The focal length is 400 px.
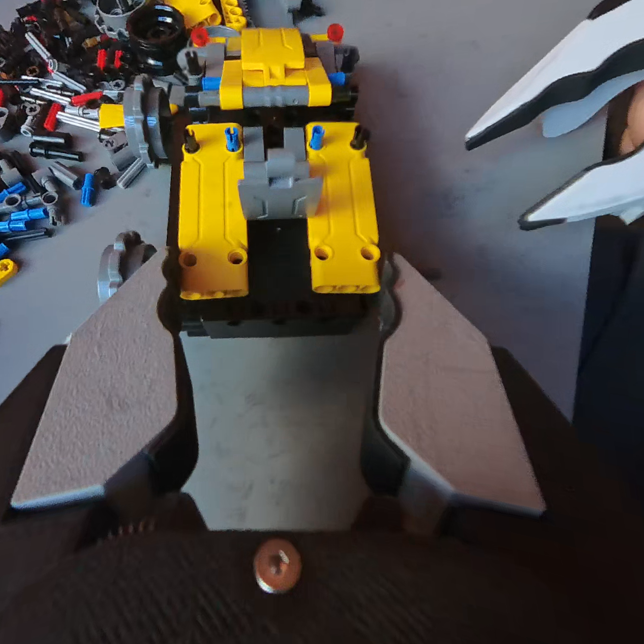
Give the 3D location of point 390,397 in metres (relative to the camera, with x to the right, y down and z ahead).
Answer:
(0.012, 0.014, 0.081)

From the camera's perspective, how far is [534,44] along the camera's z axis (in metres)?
0.237

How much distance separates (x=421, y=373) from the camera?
86 mm

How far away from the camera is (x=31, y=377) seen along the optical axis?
7.6 centimetres

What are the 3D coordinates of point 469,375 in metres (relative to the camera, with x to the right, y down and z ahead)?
(0.030, 0.010, 0.087)

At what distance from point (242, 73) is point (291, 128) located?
0.029 metres

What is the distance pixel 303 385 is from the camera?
6.45 inches

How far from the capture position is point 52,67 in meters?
0.187

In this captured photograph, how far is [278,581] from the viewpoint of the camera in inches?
2.18

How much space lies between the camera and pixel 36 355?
153 mm

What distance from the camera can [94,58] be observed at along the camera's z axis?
196 mm

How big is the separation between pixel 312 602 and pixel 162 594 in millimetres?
18

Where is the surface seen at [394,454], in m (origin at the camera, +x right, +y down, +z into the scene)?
(0.012, 0.022, 0.072)

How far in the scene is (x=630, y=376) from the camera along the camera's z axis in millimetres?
285

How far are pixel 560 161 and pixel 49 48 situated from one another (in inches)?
11.00
